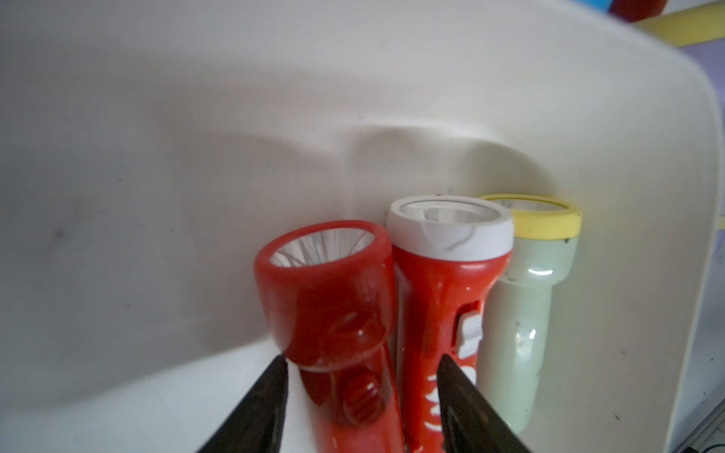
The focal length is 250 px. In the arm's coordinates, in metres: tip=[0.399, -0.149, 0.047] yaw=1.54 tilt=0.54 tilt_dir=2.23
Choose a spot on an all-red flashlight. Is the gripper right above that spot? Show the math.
All-red flashlight: pixel (326, 290)
Spot straight below the gripper: (361, 365)
Offset right in the image ≈ -0.017 m
Offset up in the image ≈ 0.035 m
Image right, in the arm's axes = (cos(yaw), sin(yaw)) = (cos(1.54), sin(1.54)) = (0.031, 1.000)
Image up, in the arm's axes = (-sin(yaw), cos(yaw)) = (-1.000, 0.031)
Move = offset right * image right + offset up * image up = -0.017 * (0.031, 1.000) + 0.035 * (-1.000, 0.031) = (-0.036, -0.016) m
Goal = tip + move = (0.399, -0.149) + (-0.036, -0.016) = (0.363, -0.165) m
Length of the move = sqrt((-0.036)^2 + (-0.016)^2) = 0.039 m
Lined up (within 0.02 m)? 0.039 >= 0.02, so no
